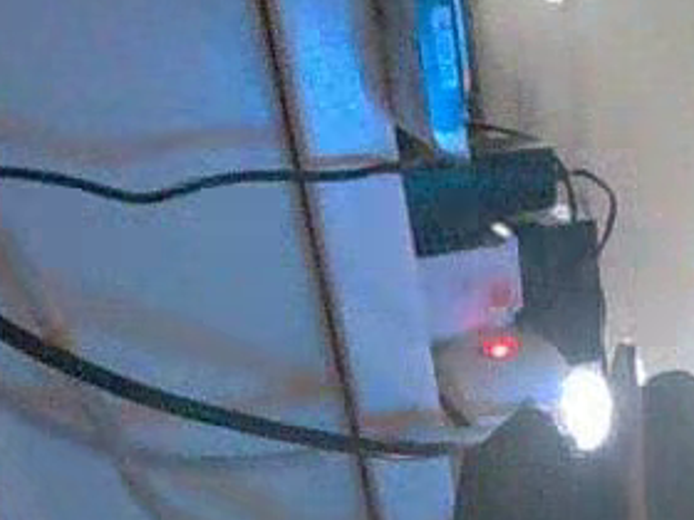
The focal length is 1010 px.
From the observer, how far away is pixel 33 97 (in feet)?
1.212

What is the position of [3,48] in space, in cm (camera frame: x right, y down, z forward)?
(-11.0, -6.8, 36.3)

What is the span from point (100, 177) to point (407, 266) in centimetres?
11.6

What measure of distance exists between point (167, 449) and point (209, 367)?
0.042m

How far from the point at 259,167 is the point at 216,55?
1.65 inches

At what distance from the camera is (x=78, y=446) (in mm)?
422

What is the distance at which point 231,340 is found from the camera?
1.362 feet

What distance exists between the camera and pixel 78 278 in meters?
0.395

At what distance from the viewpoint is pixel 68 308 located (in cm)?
39.9

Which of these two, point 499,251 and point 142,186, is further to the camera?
point 499,251

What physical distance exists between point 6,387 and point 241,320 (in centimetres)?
9.1

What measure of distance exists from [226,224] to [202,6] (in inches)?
3.08

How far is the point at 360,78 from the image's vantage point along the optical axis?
375mm

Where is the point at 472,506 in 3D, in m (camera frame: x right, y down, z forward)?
(0.010, 0.020, 0.081)

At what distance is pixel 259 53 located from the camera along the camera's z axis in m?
0.379

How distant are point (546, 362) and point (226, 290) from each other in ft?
0.503

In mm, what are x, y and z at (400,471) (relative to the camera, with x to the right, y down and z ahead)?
(23, 93, 440)

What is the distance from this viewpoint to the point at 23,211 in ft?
1.251

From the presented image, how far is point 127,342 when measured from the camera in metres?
0.408

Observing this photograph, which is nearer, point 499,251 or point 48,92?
point 48,92
